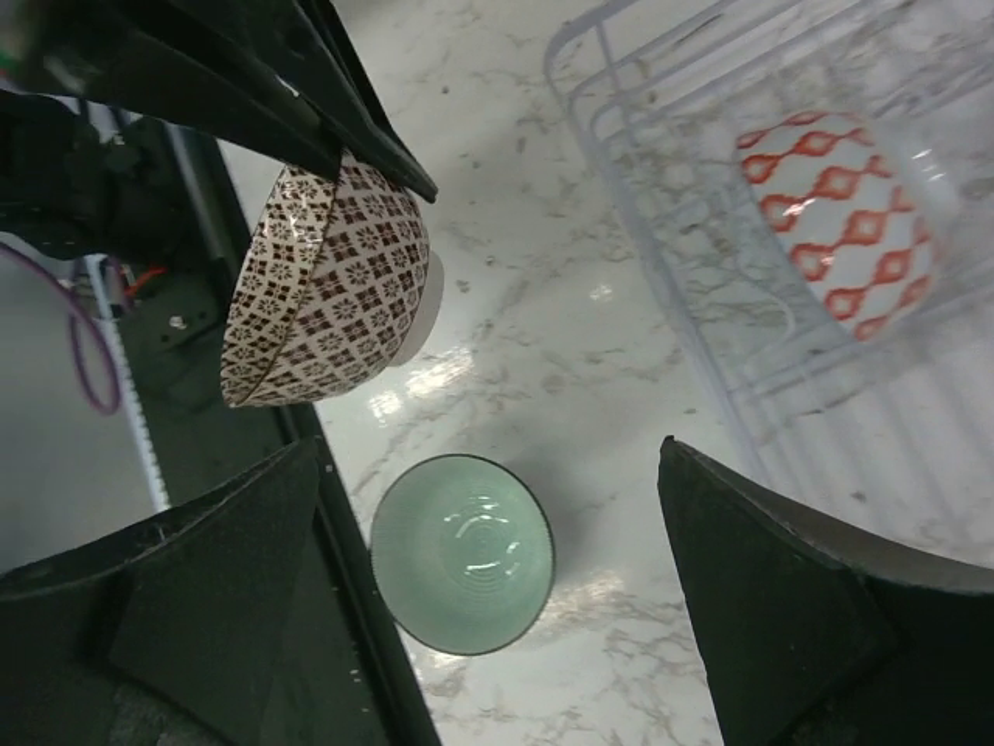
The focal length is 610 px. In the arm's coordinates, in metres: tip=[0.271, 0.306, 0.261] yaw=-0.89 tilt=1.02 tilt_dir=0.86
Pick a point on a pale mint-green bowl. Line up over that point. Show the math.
Pale mint-green bowl: at (460, 544)
Where the gripper would land: (595, 454)
Gap right in the picture ≈ -0.084 m
Gap up in the picture ≈ -0.056 m
Picture right, in the arm's axes = (cos(yaw), sin(yaw)) = (cos(-0.89), sin(-0.89)) = (0.629, -0.777)
Picture up, in the arm's axes = (-sin(yaw), cos(yaw)) = (0.777, 0.629)
Move = gap right · picture right + gap up · picture up = -0.084 · (0.629, -0.777) + (-0.056) · (0.777, 0.629) = (-0.096, 0.030) m
Target = tip + move = (0.271, 0.306) + (-0.096, 0.030) = (0.175, 0.336) m
Length of the move = √((-0.096)² + 0.030²) = 0.101 m
Lined up already (within 0.02 m)? 0.101 ≥ 0.02, so no
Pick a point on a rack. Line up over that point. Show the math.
Rack: at (875, 434)
Where the gripper would land: (595, 454)
Gap right in the picture ≈ 0.157 m
Gap up in the picture ≈ 0.011 m
Picture right, in the arm's axes = (cos(yaw), sin(yaw)) = (cos(-0.89), sin(-0.89)) = (0.629, -0.777)
Picture up, in the arm's axes = (-sin(yaw), cos(yaw)) = (0.777, 0.629)
Move = gap right · picture right + gap up · picture up = 0.157 · (0.629, -0.777) + 0.011 · (0.777, 0.629) = (0.107, -0.115) m
Target = tip + move = (0.271, 0.306) + (0.107, -0.115) = (0.378, 0.191) m
Length of the move = √(0.107² + (-0.115)²) = 0.157 m
Lined up already (within 0.02 m)? 0.157 ≥ 0.02, so no
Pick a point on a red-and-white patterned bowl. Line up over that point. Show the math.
Red-and-white patterned bowl: at (847, 221)
Where the gripper would land: (595, 454)
Gap right in the picture ≈ 0.114 m
Gap up in the picture ≈ 0.090 m
Picture right, in the arm's axes = (cos(yaw), sin(yaw)) = (cos(-0.89), sin(-0.89)) = (0.629, -0.777)
Picture up, in the arm's axes = (-sin(yaw), cos(yaw)) = (0.777, 0.629)
Move = gap right · picture right + gap up · picture up = 0.114 · (0.629, -0.777) + 0.090 · (0.777, 0.629) = (0.142, -0.032) m
Target = tip + move = (0.271, 0.306) + (0.142, -0.032) = (0.413, 0.274) m
Length of the move = √(0.142² + (-0.032)²) = 0.146 m
Lined up already (within 0.02 m)? 0.146 ≥ 0.02, so no
